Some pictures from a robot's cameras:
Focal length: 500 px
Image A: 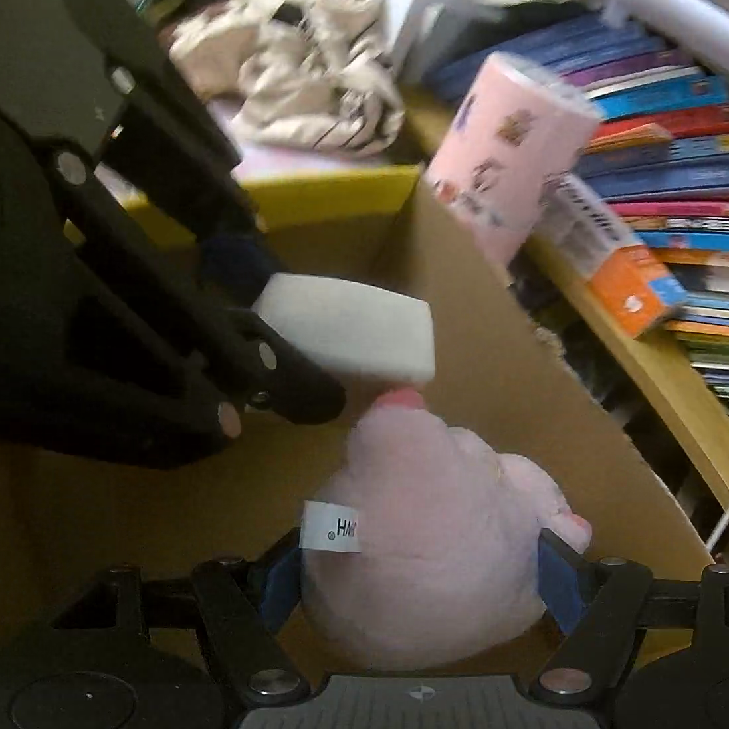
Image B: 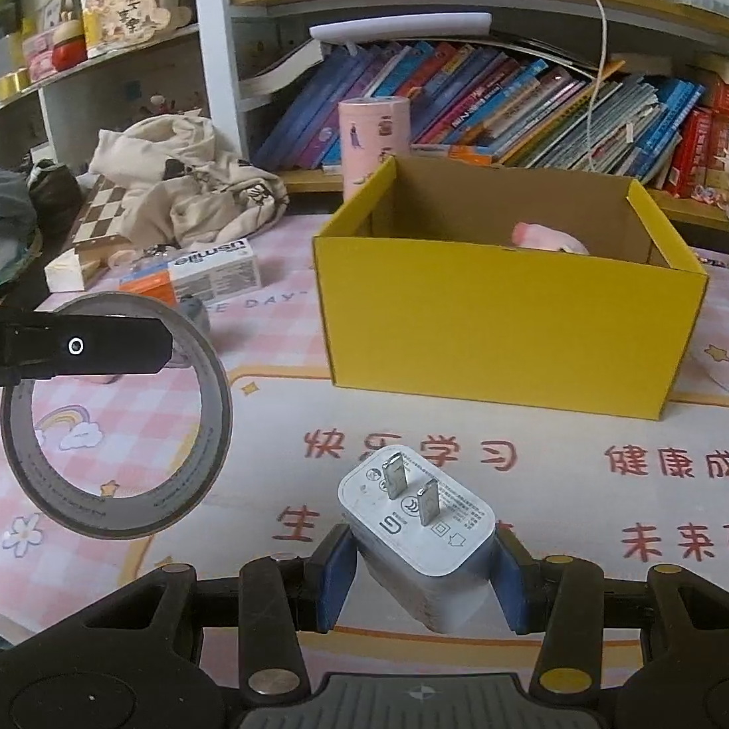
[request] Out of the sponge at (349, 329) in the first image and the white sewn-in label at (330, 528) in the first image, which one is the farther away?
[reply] sponge
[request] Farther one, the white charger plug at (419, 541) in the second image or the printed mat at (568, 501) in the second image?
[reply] printed mat
